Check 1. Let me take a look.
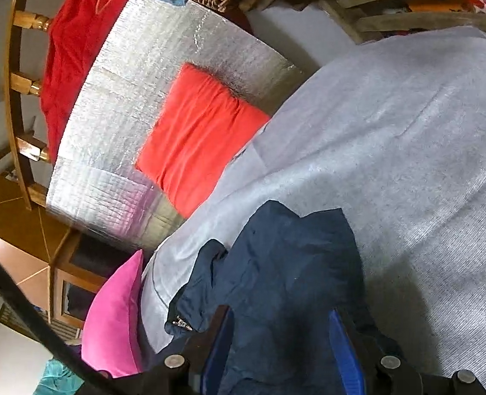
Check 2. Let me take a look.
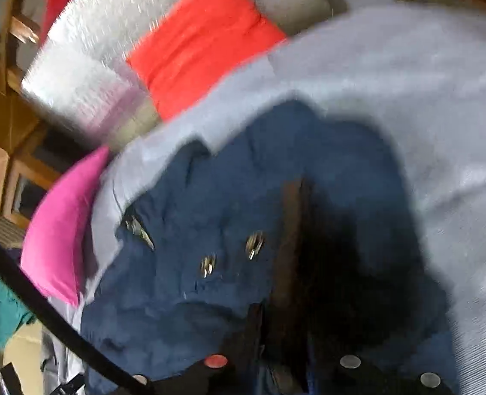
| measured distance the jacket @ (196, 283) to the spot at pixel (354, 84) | 23.5 centimeters |
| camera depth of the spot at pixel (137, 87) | 77.8 centimeters |
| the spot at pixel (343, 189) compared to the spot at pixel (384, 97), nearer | The spot at pixel (343, 189) |
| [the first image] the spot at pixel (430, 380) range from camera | 5.1 centimeters |
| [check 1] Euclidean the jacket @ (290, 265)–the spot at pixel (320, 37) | 78.2 centimeters |
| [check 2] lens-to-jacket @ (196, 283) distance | 19.3 centimeters |
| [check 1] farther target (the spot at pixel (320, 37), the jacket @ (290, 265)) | The spot at pixel (320, 37) |
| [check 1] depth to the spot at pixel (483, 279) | 9.8 centimeters |
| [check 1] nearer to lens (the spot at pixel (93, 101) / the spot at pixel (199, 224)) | The spot at pixel (199, 224) |
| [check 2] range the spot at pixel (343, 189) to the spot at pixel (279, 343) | 9.1 centimeters |
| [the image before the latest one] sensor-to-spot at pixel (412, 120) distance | 20.9 centimeters |
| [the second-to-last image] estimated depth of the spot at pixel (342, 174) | 26.2 centimeters |
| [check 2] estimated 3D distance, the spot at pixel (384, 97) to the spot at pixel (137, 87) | 80.2 centimeters |
